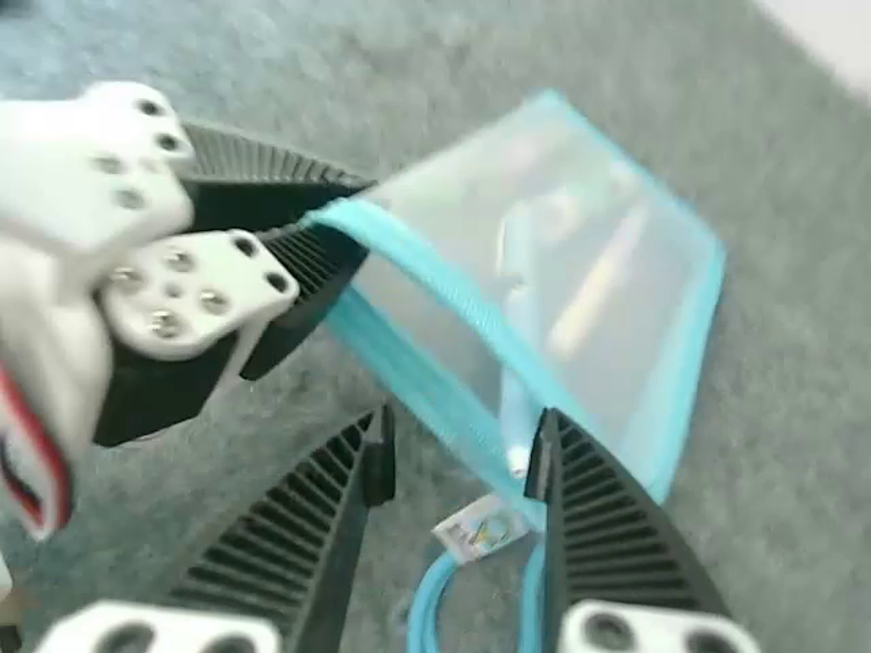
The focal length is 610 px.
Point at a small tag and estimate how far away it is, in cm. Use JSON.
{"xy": [485, 527], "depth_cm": 24.6}
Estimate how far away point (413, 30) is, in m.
0.348
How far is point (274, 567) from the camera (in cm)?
8.4
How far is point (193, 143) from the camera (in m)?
0.152
